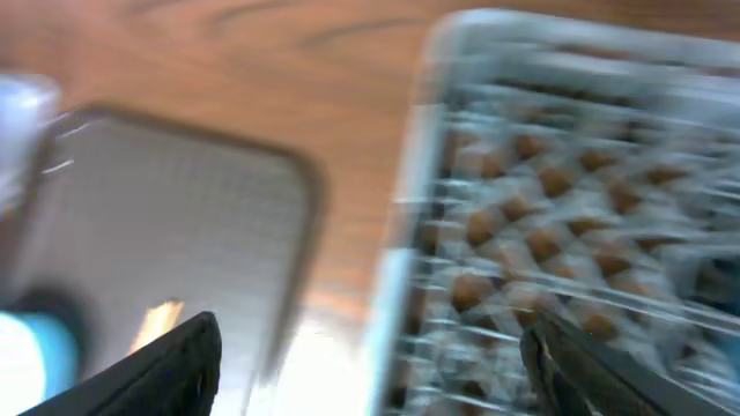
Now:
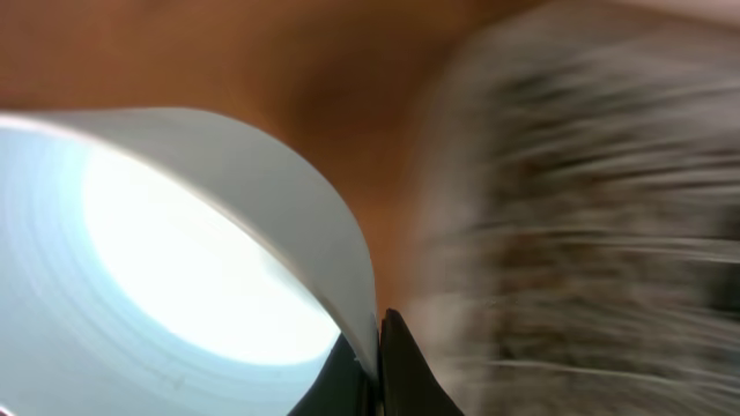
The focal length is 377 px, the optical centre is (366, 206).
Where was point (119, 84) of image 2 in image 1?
[162, 112]
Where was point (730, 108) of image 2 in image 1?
[633, 112]
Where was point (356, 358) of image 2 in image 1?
on the gripper
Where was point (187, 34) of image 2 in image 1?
[208, 76]
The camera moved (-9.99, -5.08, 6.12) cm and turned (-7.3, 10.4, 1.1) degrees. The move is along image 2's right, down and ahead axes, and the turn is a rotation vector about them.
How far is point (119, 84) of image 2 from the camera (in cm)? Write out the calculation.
In image 1: (162, 112)
Lens distortion: small
With the camera's turn undone = (162, 112) rotated by (7.3, -10.4, -1.1) degrees = (48, 48)
Shift in x = 48 - 119 = -71 px
Pixels from centre = 48 - 366 = -318 px
Depth = (focal length · move right - pixels from centre · move ahead) / shift = (377 · (-9.99) - (-318) · 6.12) / (-71) = (-3766.23 - (-1946.16)) / (-71) = -1820.07 / (-71) = 25.6 cm
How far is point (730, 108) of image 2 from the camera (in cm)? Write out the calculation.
In image 1: (633, 112)
Lens distortion: small
With the camera's turn undone = (633, 112) rotated by (7.3, -10.4, -1.1) degrees = (547, 67)
Shift in x = 547 - 730 = -183 px
Pixels from centre = 547 - 366 = 181 px
Depth = (focal length · move right - pixels from centre · move ahead) / shift = (377 · (-9.99) - 181 · 6.12) / (-183) = (-3766.23 - 1107.72) / (-183) = -4873.95 / (-183) = 26.6 cm
